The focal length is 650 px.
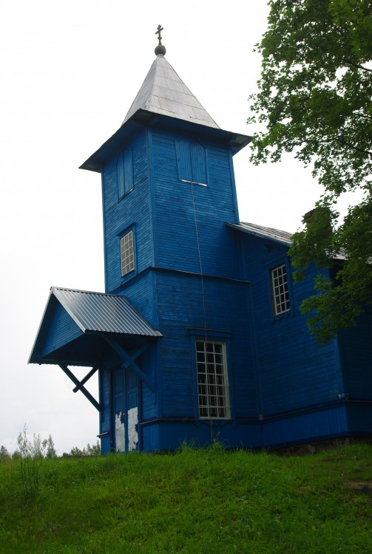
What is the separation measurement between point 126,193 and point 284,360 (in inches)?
282

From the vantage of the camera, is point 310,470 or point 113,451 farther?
point 113,451

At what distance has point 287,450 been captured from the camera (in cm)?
1702

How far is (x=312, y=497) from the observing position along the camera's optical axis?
1027 cm

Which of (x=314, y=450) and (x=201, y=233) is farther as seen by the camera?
(x=201, y=233)

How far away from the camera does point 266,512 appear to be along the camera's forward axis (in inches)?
385

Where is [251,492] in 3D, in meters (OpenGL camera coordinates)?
(1.08, -3.57, -10.73)

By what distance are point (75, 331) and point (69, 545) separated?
26.9ft

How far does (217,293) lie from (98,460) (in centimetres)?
689

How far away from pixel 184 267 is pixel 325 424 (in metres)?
5.82

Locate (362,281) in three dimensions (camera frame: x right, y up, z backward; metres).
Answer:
(3.57, -0.10, -13.15)

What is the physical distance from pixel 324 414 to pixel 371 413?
3.72 feet

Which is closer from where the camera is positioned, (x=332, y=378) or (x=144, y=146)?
(x=332, y=378)

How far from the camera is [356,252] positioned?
1323 cm

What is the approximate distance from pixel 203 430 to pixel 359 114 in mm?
8760

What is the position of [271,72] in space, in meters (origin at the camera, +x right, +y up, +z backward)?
(1.91, 4.54, -14.40)

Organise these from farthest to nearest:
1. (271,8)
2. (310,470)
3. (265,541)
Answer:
1. (271,8)
2. (310,470)
3. (265,541)

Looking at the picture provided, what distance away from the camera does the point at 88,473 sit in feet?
41.6

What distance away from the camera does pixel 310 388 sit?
16.6 metres

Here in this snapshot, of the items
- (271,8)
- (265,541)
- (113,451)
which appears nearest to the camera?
(265,541)

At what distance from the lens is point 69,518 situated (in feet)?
34.0

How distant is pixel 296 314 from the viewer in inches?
684

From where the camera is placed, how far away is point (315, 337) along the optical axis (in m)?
15.3
